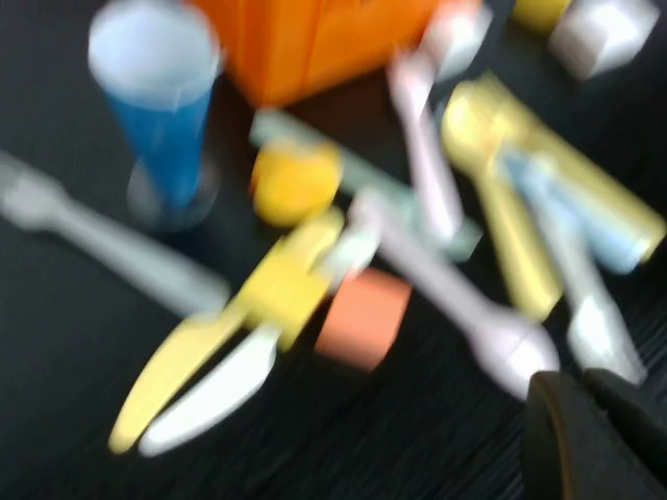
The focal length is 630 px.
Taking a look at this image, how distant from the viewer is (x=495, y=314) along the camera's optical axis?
15.05 inches

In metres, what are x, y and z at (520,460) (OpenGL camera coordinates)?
(0.105, -0.111, -0.348)

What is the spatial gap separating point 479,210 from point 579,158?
91mm

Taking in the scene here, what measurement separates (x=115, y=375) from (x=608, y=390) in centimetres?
28.6

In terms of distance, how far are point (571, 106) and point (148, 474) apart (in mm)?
380

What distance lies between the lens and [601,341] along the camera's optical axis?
376 mm

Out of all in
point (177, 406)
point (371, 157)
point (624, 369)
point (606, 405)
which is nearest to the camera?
point (606, 405)

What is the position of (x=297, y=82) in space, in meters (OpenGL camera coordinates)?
(-0.022, 0.120, -0.430)

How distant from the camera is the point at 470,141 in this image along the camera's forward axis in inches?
16.86

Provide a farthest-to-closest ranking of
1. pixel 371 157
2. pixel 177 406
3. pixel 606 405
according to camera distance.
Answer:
pixel 371 157 → pixel 177 406 → pixel 606 405

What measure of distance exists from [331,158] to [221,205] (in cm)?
7.5

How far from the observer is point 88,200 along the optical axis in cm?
37.6

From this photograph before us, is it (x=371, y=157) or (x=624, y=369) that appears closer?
(x=624, y=369)

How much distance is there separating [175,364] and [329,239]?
117mm

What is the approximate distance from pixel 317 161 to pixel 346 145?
0.063 metres

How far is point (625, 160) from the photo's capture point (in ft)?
1.480

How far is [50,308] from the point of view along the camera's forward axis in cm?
34.6

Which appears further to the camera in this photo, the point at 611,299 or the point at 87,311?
the point at 611,299

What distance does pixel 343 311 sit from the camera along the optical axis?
0.333 meters

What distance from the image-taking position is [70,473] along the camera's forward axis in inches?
12.41

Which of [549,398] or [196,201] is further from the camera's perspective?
[196,201]

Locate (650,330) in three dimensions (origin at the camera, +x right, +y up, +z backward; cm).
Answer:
(19.6, -4.4, -38.8)

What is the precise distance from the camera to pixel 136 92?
0.260m
